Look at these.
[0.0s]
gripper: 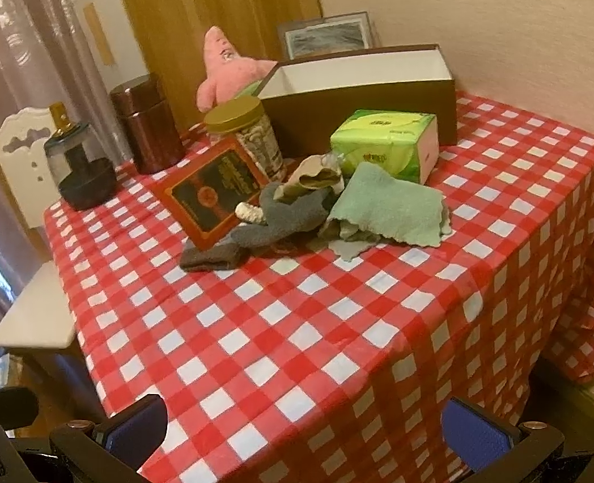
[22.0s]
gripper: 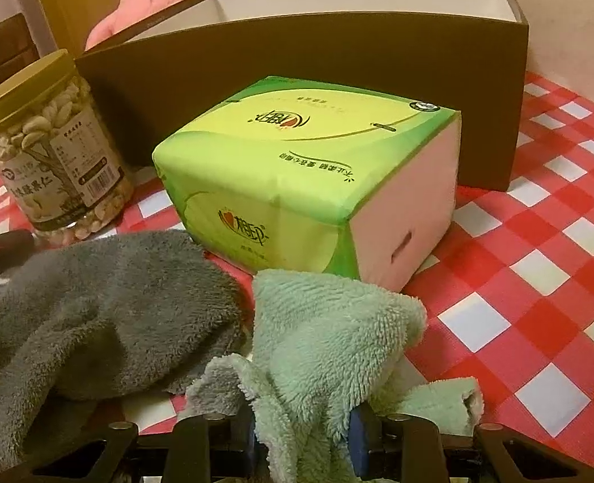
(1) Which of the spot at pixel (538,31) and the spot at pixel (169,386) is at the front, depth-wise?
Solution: spot at pixel (169,386)
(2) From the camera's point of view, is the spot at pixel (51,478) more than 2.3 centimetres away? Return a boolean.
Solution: true
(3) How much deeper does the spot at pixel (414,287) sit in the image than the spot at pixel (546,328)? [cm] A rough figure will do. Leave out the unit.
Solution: 3
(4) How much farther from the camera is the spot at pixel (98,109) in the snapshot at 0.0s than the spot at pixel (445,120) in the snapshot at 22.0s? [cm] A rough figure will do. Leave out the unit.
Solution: 136
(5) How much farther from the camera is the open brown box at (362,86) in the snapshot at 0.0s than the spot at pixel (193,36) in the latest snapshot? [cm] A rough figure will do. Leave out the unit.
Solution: 37
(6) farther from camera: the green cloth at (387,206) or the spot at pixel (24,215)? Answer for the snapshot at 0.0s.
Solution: spot at pixel (24,215)
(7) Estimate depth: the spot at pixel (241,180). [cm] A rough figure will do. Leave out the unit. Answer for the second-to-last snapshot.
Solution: 60
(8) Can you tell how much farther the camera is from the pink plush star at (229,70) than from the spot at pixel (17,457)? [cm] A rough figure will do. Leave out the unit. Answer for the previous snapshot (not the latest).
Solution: 81
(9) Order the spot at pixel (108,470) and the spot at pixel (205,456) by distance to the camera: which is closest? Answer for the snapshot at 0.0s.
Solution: spot at pixel (108,470)
